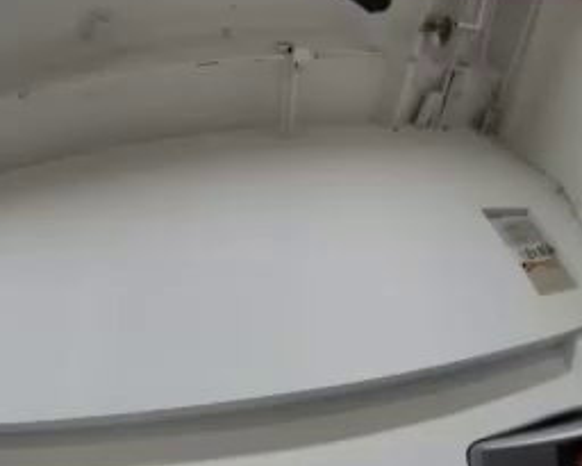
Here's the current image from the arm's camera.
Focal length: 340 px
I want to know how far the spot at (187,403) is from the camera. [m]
0.909 meters.

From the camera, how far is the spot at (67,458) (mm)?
786 millimeters.

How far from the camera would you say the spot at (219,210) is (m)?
1.574 meters.

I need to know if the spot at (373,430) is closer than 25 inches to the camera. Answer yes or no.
No.

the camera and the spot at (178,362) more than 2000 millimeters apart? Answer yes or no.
No.

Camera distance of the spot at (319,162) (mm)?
1983 millimeters.

